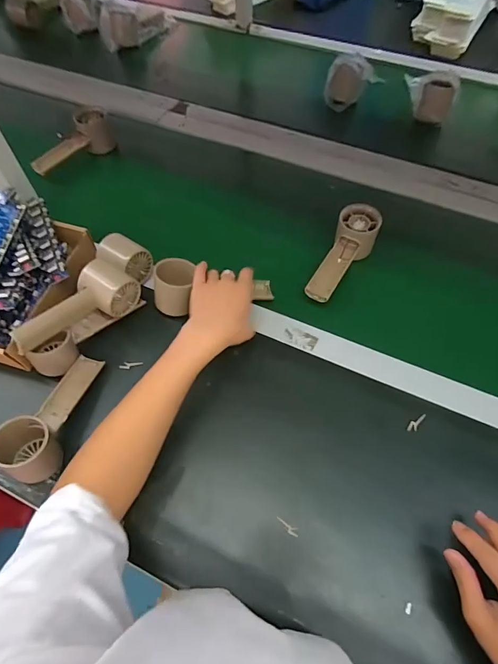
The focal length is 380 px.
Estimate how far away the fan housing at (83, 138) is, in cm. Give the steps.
Edge pixels: (31, 165), (114, 137)
True size ≈ 15.4 cm
Apparent size = √((114 - 31)² + (165 - 137)²) = 88 px
Distance = focal length · true size / apparent size = 380 · 15.4 / 88 = 66.5 cm
